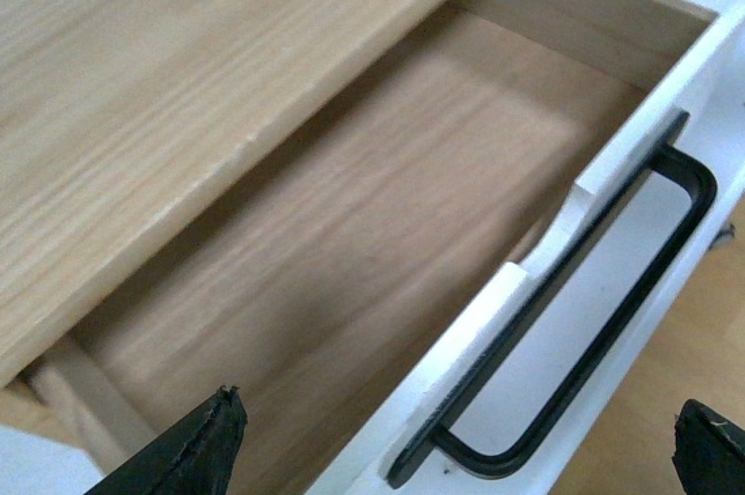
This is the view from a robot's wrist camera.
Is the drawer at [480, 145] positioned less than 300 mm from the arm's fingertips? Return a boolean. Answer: True
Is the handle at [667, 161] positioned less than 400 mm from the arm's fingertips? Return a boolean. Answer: True
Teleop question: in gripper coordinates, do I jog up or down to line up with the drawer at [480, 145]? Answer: Down
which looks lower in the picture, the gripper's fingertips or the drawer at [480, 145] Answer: The gripper's fingertips
